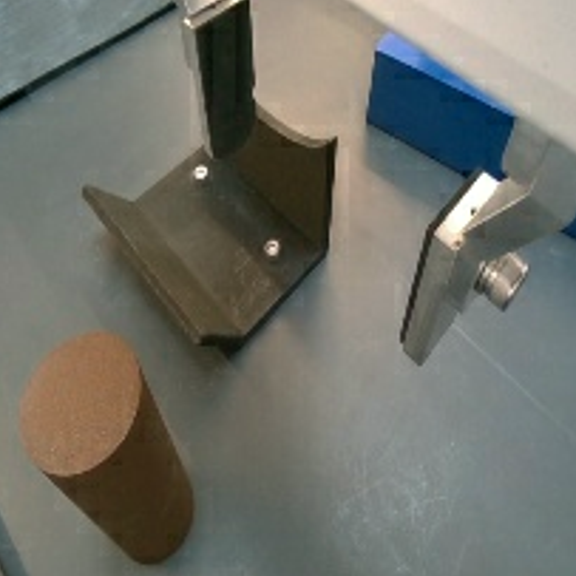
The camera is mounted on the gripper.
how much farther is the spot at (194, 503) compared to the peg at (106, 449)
My estimate is 9.1 cm.

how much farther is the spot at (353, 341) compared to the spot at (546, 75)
My estimate is 21.0 cm.

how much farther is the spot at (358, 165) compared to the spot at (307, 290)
My estimate is 5.2 cm.

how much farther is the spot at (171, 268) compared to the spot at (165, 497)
My estimate is 9.0 cm.

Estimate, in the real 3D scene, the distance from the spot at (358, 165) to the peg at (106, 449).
Around 25.7 cm, point to point.

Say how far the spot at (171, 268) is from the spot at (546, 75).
Straight line: 23.9 cm.

